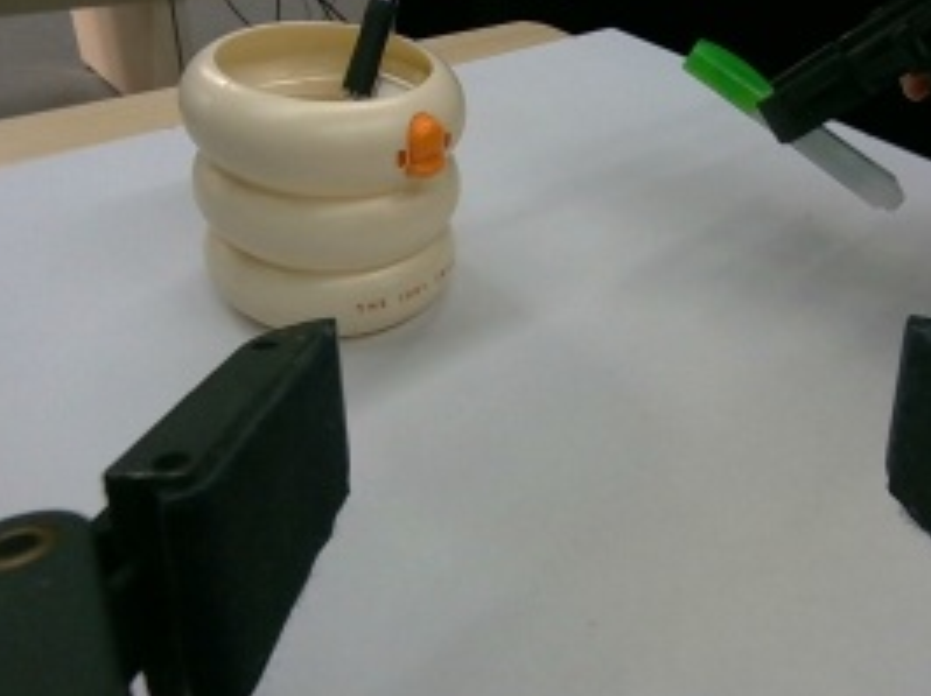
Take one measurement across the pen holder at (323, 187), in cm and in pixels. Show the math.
Physical span ≈ 9.7 cm
Opposite edges: (194, 180), (460, 180)
Span in the image = 460 − 194 = 266 px
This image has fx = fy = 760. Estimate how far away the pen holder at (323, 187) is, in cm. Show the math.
Distance = focal length × physical span ÷ span in the image = 760 × 9.7 ÷ 266 = 27.7 cm
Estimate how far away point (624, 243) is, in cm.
39.7
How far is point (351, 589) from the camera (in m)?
0.222
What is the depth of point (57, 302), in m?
0.301
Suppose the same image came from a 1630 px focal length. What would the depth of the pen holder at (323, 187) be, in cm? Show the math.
Distance = focal length × physical span ÷ span in the image = 1630 × 9.7 ÷ 266 = 59.4 cm
